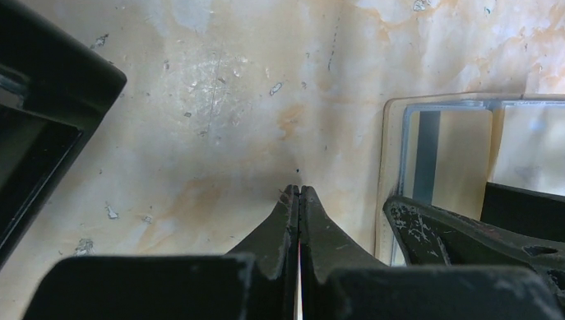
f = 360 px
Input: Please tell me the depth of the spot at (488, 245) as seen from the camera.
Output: Its depth is about 126 millimeters.
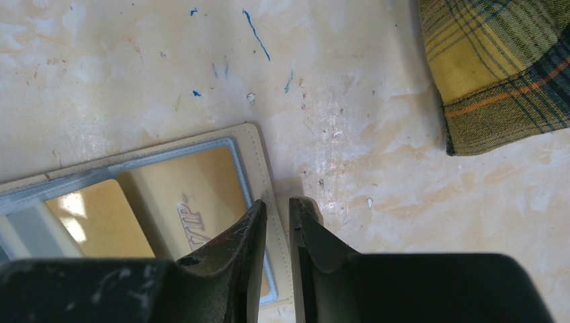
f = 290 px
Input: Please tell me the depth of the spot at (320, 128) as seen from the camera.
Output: Its depth is about 147 millimeters.
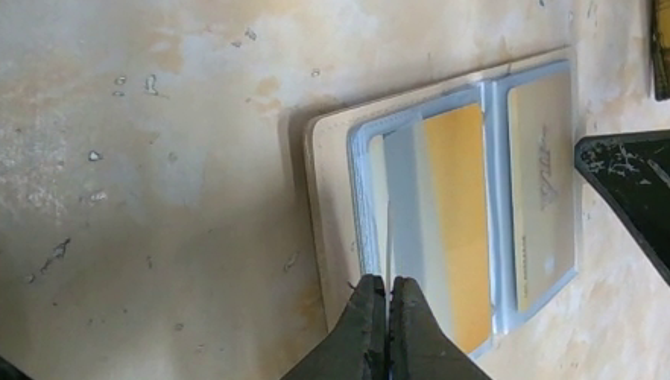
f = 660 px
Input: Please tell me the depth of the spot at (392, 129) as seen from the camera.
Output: Its depth is about 183 millimeters.
